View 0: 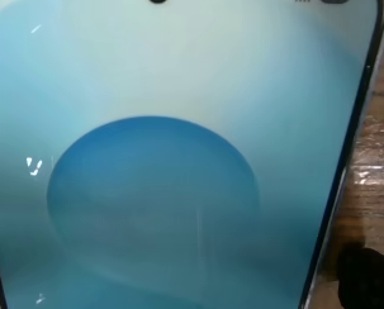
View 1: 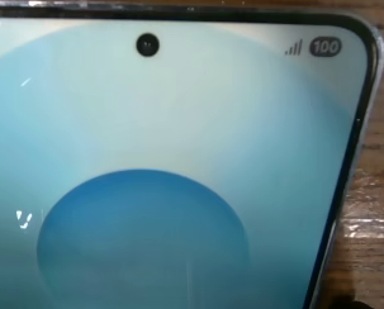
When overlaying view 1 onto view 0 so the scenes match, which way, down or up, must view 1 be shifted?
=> up
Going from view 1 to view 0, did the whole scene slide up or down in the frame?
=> up
